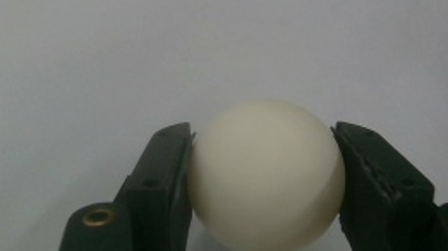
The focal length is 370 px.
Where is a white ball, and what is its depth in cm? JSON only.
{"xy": [265, 169], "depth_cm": 6.9}
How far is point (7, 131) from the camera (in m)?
0.140
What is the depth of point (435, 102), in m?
0.174
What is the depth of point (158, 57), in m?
0.170
